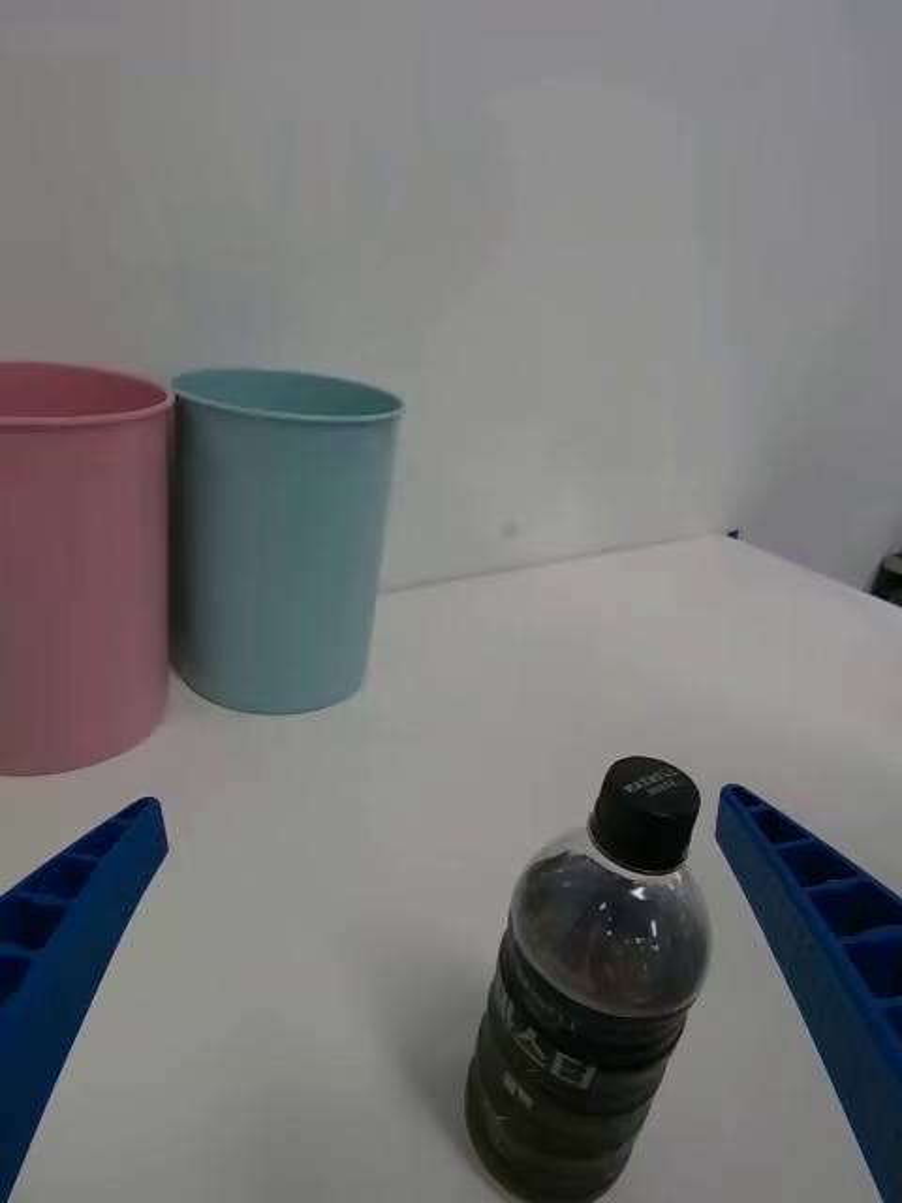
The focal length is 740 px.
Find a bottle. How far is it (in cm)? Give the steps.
Position in the image: (590, 997)
Endpoints: (498, 956), (691, 1005)
Apparent size = √((691 - 498)² + (1005 - 956)²) = 199 px
True size ≈ 6.6 cm
Distance = focal length · true size / apparent size = 740 · 6.6 / 199 = 24.5 cm
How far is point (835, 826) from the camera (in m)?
0.509
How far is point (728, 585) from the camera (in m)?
0.909
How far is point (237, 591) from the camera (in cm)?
49.5
